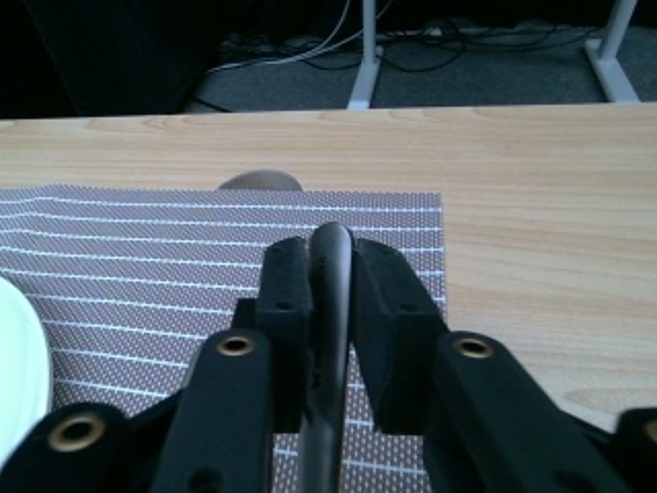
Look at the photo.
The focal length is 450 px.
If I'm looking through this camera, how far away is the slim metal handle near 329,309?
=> Roughly 3.6 inches
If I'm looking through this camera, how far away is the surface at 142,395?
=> Roughly 6.3 inches
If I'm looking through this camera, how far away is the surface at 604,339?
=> Roughly 6.4 inches
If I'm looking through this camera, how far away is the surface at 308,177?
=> Roughly 9.4 inches
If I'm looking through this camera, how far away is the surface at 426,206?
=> Roughly 8.5 inches
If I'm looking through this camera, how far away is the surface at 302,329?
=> Roughly 2.9 inches
